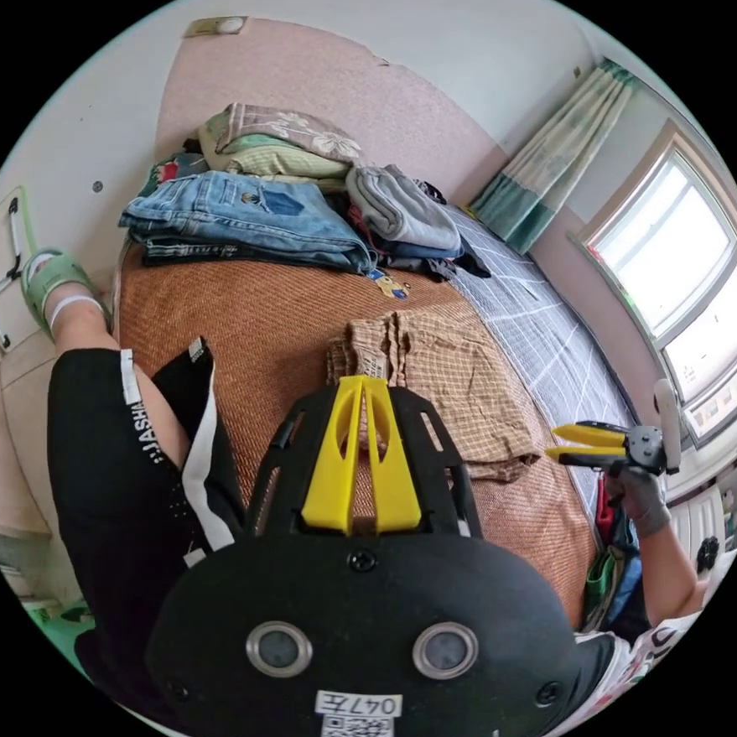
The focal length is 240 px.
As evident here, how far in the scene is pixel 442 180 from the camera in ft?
4.128

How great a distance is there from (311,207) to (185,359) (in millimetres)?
418

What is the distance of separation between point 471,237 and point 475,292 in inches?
27.08

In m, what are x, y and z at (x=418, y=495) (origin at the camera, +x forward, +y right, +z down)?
(0.066, 0.016, 0.039)

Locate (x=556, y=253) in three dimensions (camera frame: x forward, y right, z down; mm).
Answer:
(1393, 1490, -925)

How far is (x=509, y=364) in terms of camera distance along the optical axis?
52.1 centimetres

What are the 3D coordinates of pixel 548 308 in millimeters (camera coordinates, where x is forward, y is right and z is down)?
(1057, 993, -341)

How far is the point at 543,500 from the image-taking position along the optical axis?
0.353 meters

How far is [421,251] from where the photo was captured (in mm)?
496

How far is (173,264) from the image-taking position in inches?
10.38

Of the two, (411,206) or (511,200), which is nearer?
(411,206)

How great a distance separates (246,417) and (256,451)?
0.037 metres

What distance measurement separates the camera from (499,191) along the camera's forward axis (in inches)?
52.67

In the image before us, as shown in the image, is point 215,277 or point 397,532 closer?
point 397,532

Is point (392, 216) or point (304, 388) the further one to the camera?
point (392, 216)

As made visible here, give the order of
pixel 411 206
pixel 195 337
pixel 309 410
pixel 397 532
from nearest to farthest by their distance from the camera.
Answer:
pixel 397 532 < pixel 309 410 < pixel 195 337 < pixel 411 206

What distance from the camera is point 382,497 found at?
65 millimetres

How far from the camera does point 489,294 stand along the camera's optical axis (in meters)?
0.686

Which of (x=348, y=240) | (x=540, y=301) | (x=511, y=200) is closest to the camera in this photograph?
(x=348, y=240)

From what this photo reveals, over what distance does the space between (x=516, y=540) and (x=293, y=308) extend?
1.689 feet

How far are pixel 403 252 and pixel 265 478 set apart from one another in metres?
0.519

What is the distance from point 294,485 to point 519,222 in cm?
200.7

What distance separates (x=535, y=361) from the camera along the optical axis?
612 millimetres
